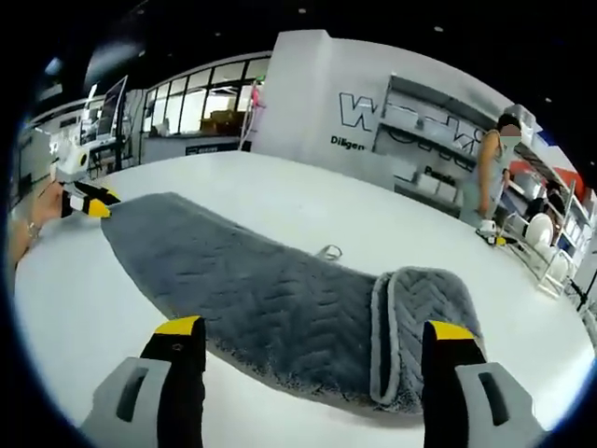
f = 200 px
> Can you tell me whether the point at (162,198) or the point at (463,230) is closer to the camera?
The point at (162,198), it seems.
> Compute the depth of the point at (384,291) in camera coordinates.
Roughly 0.199 meters from the viewpoint.
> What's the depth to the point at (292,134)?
2.479 meters from the camera.
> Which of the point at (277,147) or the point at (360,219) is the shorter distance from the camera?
The point at (360,219) is closest.
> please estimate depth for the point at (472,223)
1.177 meters.
